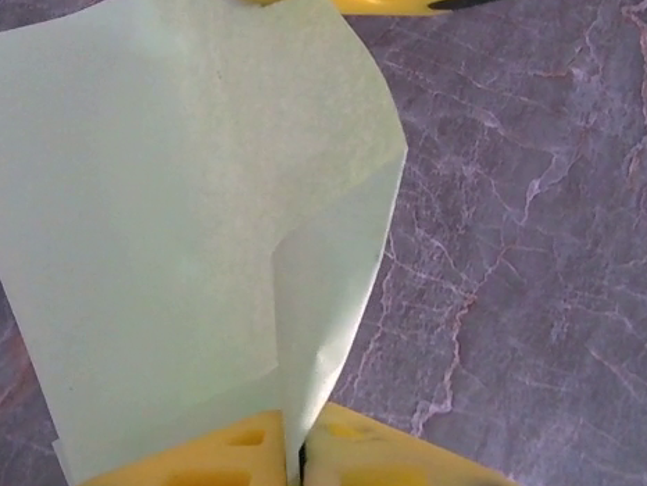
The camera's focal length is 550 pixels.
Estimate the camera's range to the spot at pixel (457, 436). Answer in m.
Roughly 0.119 meters from the viewpoint.
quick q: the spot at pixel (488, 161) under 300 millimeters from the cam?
yep
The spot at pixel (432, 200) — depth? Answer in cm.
I'd estimate 13.9 centimeters.
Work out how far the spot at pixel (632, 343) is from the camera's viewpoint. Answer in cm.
Looks like 13.4 centimeters.
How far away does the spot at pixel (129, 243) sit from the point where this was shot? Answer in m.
That's 0.118 meters.
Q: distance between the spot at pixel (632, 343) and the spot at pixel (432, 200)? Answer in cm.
Estimated: 5.8 centimeters.
